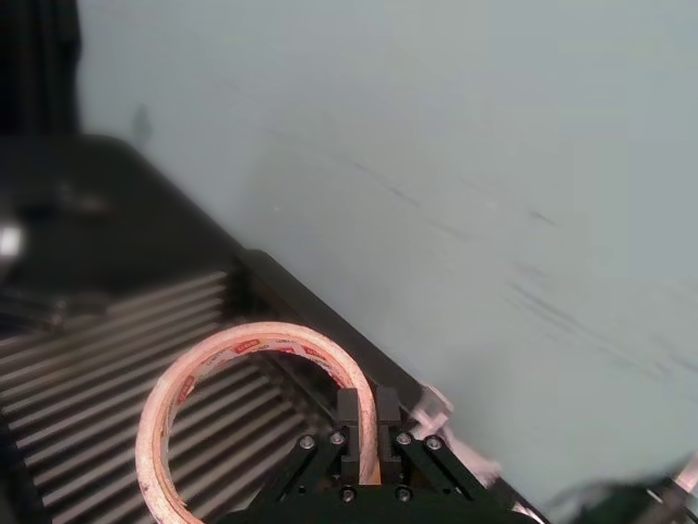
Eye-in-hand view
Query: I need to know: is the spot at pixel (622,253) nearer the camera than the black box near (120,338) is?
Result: Yep.
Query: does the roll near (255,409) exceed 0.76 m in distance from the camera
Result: Nope.
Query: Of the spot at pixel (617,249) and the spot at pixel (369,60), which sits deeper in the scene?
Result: The spot at pixel (369,60) is the farther one.
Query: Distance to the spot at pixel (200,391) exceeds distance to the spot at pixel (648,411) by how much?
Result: The spot at pixel (200,391) sits 0.060 m further back.
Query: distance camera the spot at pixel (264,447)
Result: Close to 0.338 m.
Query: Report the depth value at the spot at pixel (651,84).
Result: The depth is 0.267 m.
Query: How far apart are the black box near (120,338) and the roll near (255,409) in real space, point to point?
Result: That's roughly 0.125 m.
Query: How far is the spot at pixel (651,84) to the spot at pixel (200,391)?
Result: 0.399 m or so.
